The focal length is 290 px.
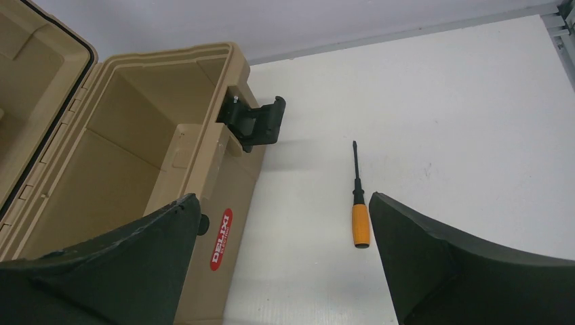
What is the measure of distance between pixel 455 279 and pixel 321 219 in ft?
1.103

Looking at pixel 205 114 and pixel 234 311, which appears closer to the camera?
pixel 234 311

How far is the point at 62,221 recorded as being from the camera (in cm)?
37.0

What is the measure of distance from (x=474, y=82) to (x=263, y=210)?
0.372m

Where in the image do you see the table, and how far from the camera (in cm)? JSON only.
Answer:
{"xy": [461, 135], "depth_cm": 40.2}

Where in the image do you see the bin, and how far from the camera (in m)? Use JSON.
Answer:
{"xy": [238, 183], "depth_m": 0.398}

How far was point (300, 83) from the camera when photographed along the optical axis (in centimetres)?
53.0

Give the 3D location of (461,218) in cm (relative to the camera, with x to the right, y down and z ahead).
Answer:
(21.5, 6.8, 35.7)

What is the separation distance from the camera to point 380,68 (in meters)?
0.495

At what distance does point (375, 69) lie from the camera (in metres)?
0.496

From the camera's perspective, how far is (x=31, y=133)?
14.55 inches

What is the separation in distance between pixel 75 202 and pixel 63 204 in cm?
1.5

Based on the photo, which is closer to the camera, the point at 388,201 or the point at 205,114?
the point at 388,201

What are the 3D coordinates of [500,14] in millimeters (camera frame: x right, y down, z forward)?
(350, -247, 475)

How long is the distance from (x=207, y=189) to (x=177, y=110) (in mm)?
275

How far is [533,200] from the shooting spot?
0.344 meters

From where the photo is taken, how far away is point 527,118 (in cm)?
38.8

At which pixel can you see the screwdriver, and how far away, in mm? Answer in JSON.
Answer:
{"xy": [357, 196], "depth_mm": 396}

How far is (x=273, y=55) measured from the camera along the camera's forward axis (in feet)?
1.924

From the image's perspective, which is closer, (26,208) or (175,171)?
(26,208)
